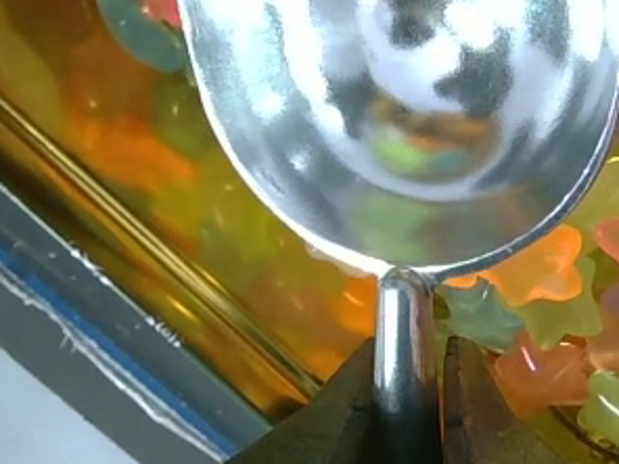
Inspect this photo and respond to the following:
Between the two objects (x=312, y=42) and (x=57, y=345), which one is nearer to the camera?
(x=312, y=42)

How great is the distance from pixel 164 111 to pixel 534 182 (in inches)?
3.50

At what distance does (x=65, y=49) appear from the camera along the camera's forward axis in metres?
0.16

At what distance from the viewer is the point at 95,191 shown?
0.15m

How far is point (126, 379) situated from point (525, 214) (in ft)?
0.69

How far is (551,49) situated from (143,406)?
0.741 ft

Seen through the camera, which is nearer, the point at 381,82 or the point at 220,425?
the point at 381,82

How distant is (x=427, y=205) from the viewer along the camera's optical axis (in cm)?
10.2

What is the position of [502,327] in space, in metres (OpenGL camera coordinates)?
(0.039, -0.019, -0.163)

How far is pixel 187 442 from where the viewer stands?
0.29 metres

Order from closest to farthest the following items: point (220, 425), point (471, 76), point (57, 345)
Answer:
point (471, 76) → point (220, 425) → point (57, 345)

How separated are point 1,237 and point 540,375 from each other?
0.601 feet

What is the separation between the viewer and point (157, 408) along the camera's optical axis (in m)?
0.28

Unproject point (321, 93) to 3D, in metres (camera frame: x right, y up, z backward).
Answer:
(0.002, 0.017, -0.103)

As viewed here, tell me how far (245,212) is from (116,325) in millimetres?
120

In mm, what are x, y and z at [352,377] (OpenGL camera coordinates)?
(6, -21, -121)

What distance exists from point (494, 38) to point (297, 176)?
1.20 inches

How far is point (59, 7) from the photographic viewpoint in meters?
0.16

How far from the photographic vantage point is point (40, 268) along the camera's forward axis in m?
0.27

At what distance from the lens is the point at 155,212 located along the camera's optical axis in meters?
0.16

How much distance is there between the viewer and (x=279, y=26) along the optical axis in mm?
102

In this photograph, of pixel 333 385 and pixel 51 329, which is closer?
pixel 333 385

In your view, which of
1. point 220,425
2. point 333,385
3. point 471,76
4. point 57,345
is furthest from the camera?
point 57,345
